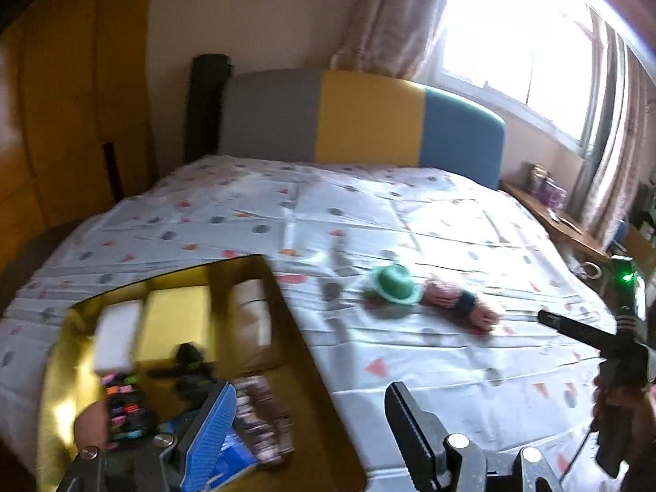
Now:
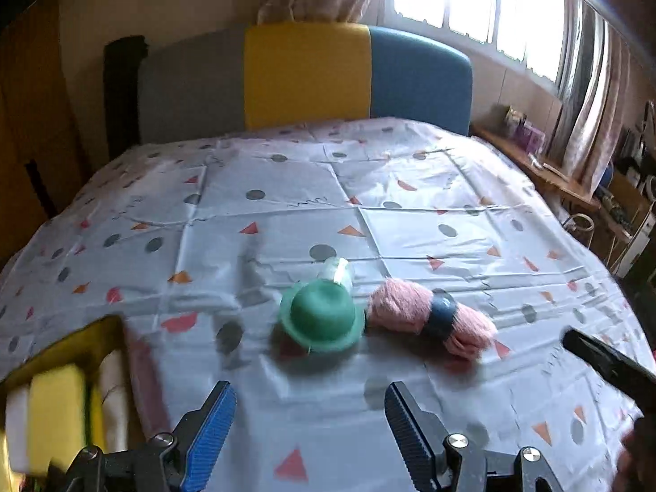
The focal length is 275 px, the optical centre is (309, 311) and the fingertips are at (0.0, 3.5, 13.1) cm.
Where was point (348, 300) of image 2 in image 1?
[412, 279]
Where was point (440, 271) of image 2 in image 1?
[467, 279]
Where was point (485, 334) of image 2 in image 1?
[498, 312]
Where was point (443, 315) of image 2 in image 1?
[470, 296]
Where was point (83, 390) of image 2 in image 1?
[210, 304]
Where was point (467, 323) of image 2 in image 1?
[487, 303]
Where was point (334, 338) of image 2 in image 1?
[404, 298]
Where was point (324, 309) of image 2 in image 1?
[400, 279]
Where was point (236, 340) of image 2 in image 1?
[337, 293]
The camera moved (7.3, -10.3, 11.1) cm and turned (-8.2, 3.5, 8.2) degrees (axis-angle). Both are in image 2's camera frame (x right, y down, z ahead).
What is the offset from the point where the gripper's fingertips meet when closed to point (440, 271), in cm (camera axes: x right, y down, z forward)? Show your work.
In image 1: (467, 279)
Lens distortion: too large to triangulate
Depth ≈ 30.9 cm
Right of the camera ≈ 16.1 cm
Down from the camera ≈ -4.9 cm
From the fingertips = (right, down, depth) - fingertips = (16.1, -4.9, 30.9) - (0.0, 3.5, 13.1) = (16.1, -8.4, 17.8) cm
Between the fingers? no
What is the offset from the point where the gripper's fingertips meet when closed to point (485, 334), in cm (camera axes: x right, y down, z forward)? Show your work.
In image 1: (498, 312)
Lens distortion: too large to triangulate
Depth ≈ 21.8 cm
Right of the camera ≈ 16.4 cm
Down from the camera ≈ 2.2 cm
From the fingertips = (right, down, depth) - fingertips = (16.4, 2.2, 21.8) - (0.0, 3.5, 13.1) = (16.4, -1.3, 8.7) cm
Between the fingers? no
